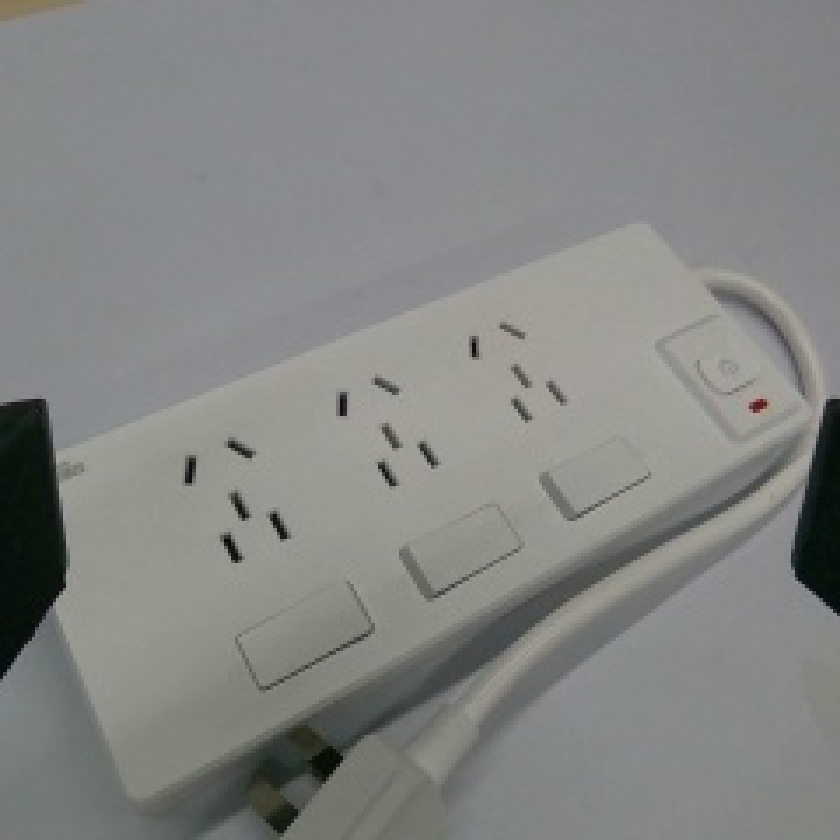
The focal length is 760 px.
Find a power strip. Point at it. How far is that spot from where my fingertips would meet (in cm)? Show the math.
Where the fingertips would meet: pixel (446, 433), depth ≈ 11.2 cm
Power strip: pixel (337, 509), depth ≈ 19.2 cm
Ahead = object depth - fingertip depth = 19.2 - 11.2 = 8.0 cm
Right of the fingertips ≈ -2.0 cm
Down from the fingertips ≈ 2.0 cm
Total distance = sqrt(ahead^2 + right^2 + down^2) = sqrt(8.0^2 + (-2.0)^2 + 2.0^2) = 8.5 cm
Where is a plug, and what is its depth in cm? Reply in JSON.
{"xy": [376, 803], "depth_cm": 15.2}
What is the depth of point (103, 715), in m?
0.16
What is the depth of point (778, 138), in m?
0.32
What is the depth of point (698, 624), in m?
0.21
